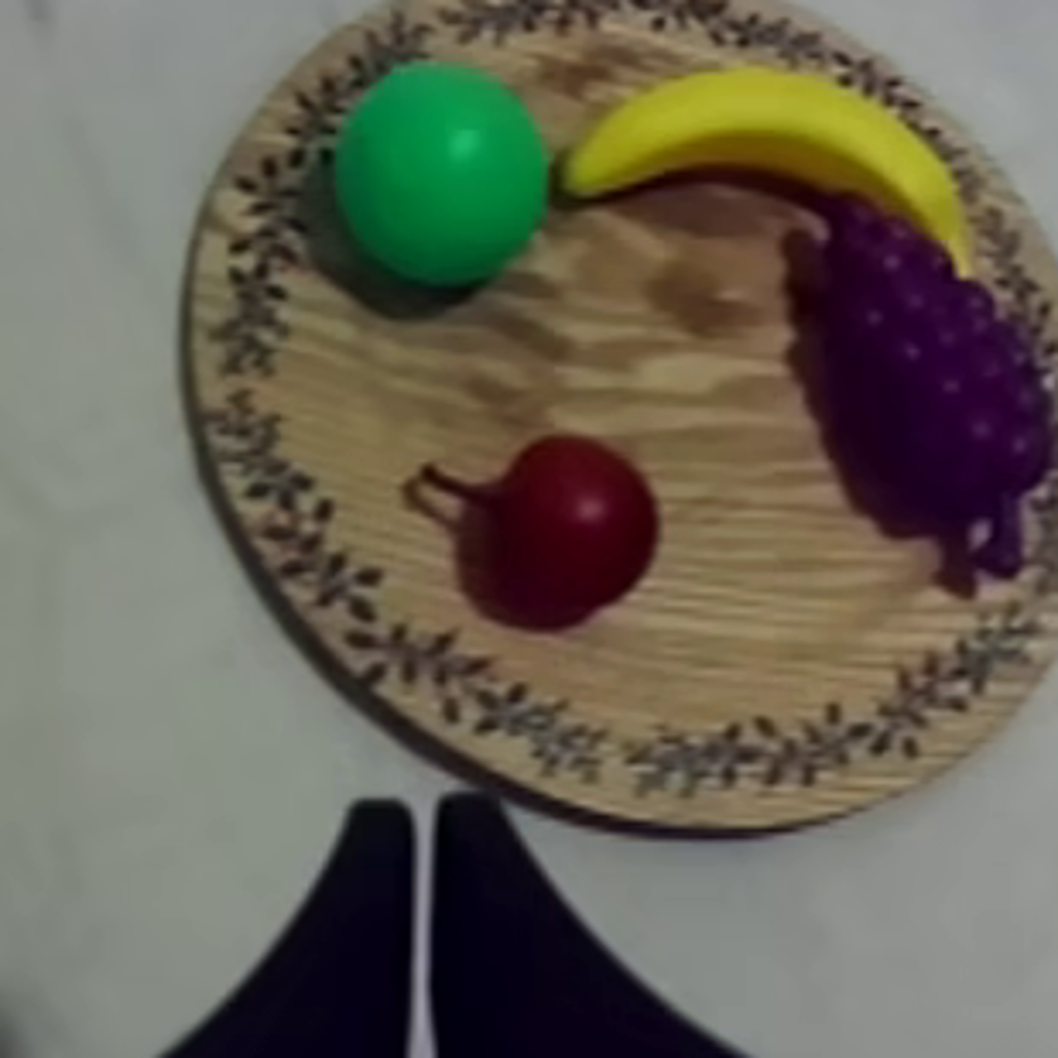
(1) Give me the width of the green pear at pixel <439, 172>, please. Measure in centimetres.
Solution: That'd be about 6.4 cm.
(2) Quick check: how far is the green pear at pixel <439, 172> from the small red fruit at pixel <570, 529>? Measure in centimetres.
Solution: About 11.0 cm.
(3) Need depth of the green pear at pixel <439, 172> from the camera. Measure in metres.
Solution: About 0.372 m.
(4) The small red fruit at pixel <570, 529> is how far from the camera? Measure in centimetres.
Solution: I'd estimate 35.6 cm.
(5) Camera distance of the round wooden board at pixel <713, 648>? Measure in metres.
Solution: The depth is 0.392 m.
